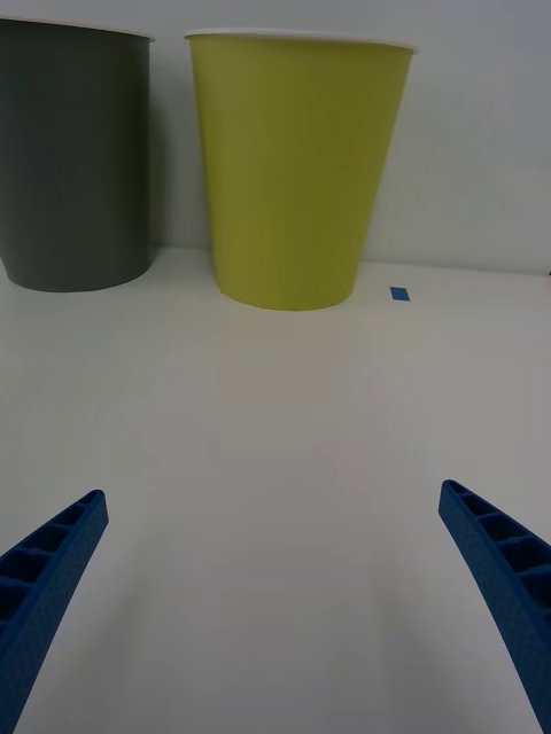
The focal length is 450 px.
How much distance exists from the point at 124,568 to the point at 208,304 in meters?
0.297

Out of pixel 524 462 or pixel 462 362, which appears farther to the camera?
pixel 462 362

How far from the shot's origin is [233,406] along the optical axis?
321 millimetres

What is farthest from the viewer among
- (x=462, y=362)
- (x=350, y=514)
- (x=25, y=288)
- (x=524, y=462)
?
(x=25, y=288)

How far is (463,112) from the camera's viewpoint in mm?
501

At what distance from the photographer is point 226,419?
1.011ft

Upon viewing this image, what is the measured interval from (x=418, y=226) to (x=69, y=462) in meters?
0.498

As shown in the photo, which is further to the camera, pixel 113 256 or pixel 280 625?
pixel 113 256

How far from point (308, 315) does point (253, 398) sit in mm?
152

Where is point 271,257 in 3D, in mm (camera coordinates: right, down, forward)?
(-2, -105, 426)

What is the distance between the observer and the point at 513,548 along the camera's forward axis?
0.379 feet

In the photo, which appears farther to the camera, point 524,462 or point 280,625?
point 524,462

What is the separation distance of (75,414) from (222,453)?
10.7 cm

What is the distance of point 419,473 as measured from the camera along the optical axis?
0.275 m

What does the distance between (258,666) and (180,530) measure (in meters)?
0.076

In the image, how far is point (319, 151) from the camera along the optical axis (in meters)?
0.366

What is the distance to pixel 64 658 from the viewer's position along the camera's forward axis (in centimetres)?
17.7

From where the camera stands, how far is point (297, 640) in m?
0.188

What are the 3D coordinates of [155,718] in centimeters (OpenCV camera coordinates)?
(-4.3, 12.8, 16.2)

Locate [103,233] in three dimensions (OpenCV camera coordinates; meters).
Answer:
(-0.172, -0.137, 0.453)

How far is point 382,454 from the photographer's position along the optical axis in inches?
11.29

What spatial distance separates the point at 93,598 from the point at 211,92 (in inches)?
14.62

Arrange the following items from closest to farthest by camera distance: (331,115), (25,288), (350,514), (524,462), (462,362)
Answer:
(350,514)
(524,462)
(331,115)
(462,362)
(25,288)
